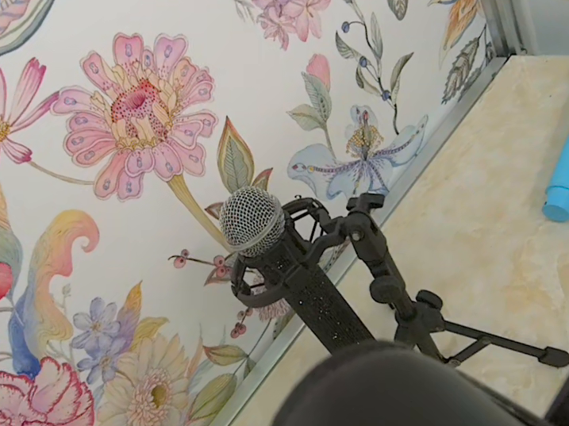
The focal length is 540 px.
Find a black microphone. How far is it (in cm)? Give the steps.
Location: (260, 232)
Opposite edges: (245, 305), (318, 255)
Size in pixels = sqrt((318 - 245)^2 + (305 - 255)^2) = 88 px
Physical size: about 6.6 cm
Depth = focal length * physical size / size in pixels = 540 * 6.6 / 88 = 40.5 cm
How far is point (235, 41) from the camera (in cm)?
52.7
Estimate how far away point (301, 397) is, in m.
0.080
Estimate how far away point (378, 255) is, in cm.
37.3
